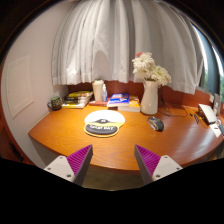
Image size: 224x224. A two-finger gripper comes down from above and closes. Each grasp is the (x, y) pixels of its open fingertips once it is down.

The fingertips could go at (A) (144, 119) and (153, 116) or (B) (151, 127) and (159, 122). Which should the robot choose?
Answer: B

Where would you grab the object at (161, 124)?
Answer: [[152, 128], [164, 126]]

